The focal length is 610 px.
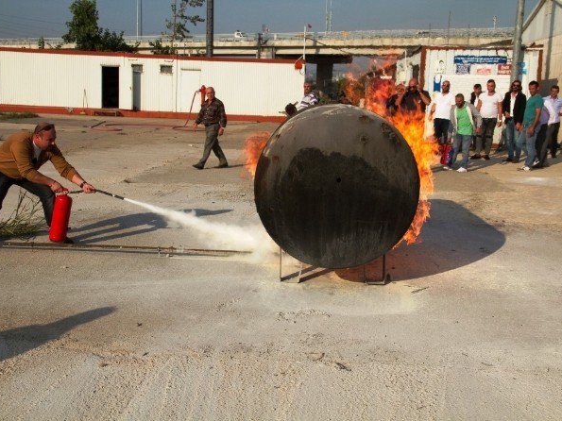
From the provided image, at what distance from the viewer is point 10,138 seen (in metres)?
7.06

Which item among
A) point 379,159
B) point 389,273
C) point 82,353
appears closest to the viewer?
point 82,353

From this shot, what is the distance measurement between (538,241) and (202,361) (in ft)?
17.1

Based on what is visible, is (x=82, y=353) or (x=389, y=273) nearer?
(x=82, y=353)

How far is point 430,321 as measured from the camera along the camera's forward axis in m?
5.10

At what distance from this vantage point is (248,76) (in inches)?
1301

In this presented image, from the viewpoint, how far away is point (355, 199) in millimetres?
5251

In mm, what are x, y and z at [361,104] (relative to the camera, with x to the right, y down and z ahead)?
(2040, -2701, 15489)

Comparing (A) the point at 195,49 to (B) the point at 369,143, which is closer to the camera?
(B) the point at 369,143

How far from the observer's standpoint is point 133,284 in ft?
19.2

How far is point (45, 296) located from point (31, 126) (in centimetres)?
2227

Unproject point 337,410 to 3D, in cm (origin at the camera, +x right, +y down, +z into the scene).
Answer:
(34, 122, 371)

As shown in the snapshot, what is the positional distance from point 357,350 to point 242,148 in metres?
15.1

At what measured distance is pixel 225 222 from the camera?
8.39 metres

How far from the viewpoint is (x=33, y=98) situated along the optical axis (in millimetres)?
34224

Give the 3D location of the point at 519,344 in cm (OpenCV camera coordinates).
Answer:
(183, 103, 470)

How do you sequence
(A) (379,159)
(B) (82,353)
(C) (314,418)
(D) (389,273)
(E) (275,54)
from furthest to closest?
(E) (275,54), (D) (389,273), (A) (379,159), (B) (82,353), (C) (314,418)

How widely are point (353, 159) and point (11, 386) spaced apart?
3.07m

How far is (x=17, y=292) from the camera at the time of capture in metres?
5.61

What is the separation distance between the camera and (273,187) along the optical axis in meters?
5.27

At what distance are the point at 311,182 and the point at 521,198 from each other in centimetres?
664

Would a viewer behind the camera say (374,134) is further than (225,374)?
Yes

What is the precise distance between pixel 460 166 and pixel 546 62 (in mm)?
8090
